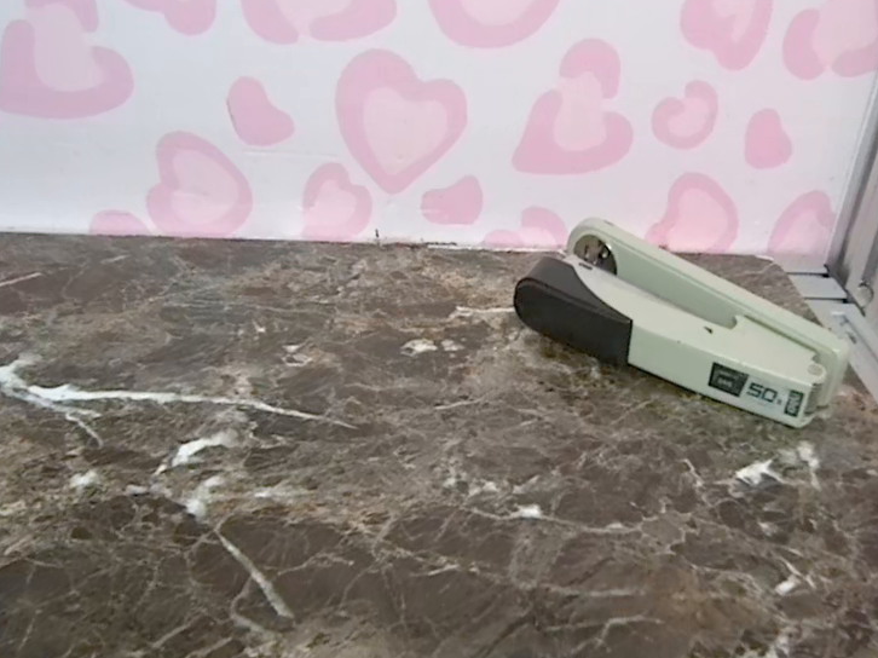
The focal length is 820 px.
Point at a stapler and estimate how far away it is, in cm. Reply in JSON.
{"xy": [611, 299], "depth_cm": 37.6}
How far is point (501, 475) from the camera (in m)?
0.314
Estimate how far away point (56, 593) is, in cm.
25.4
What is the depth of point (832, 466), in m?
0.337
